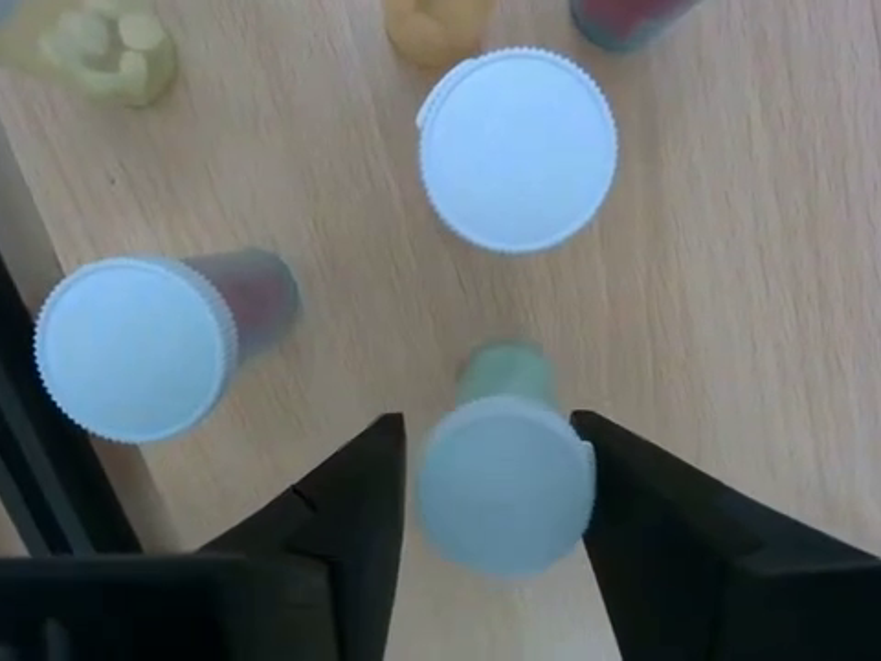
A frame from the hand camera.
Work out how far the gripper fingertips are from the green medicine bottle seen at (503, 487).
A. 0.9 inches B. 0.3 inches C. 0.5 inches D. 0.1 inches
A.
